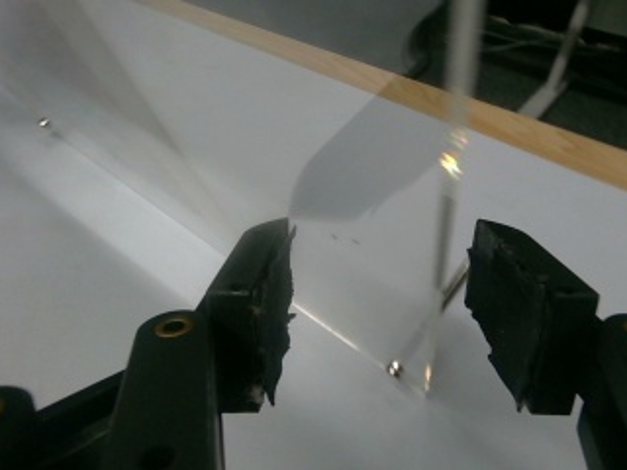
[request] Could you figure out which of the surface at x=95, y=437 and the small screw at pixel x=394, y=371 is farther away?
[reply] the small screw at pixel x=394, y=371
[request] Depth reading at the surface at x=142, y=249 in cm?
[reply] roughly 25.4 centimeters
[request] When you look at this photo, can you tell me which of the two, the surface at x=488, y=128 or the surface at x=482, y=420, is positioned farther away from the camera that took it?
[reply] the surface at x=488, y=128
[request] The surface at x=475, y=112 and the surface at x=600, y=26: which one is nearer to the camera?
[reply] the surface at x=475, y=112
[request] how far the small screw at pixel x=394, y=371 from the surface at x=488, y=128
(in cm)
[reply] roughly 24.5 centimeters
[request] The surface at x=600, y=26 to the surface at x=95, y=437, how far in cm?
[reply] roughly 174.6 centimeters
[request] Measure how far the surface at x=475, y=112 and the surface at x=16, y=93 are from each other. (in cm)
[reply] roughly 39.9 centimeters
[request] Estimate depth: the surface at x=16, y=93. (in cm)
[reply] roughly 38.1 centimeters
